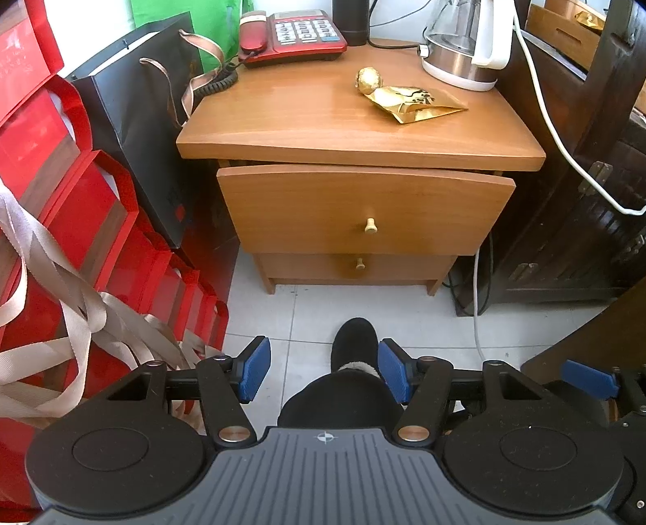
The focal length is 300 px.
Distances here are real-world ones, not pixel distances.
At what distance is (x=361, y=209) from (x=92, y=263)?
1.063ft

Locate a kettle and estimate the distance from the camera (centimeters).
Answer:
[466, 47], 34.3 centimeters

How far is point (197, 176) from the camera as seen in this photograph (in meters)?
0.456

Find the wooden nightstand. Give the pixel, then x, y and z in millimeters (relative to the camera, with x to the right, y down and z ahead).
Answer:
[360, 124], at (41, -155, 316)

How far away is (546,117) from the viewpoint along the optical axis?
0.275 meters

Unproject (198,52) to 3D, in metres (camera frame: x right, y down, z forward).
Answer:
(-0.203, -0.347, 0.381)

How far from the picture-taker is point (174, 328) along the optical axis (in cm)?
45.6

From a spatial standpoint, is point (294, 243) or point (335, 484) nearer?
point (335, 484)

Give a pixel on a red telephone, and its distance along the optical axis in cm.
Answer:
(295,34), 40.8 cm

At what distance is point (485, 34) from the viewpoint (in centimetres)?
28.9

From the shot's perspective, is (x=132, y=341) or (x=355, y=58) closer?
(x=132, y=341)

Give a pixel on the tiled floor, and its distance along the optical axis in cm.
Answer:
(388, 319), 68.2 cm

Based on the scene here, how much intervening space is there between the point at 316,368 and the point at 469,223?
435 millimetres

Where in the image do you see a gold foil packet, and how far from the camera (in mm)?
(417, 103), 302 mm

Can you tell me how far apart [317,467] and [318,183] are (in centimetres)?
31.1

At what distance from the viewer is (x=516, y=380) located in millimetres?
73

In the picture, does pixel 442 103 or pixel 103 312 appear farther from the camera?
pixel 442 103

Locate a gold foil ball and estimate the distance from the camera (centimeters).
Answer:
[369, 78], 32.4 centimeters

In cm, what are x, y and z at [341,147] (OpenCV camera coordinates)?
(1.9, -12.0, 30.3)

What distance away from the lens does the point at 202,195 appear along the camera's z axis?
1.637 feet

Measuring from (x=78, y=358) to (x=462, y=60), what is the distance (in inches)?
23.14

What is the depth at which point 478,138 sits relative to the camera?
30.9 centimetres

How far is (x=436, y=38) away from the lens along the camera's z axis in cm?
36.3
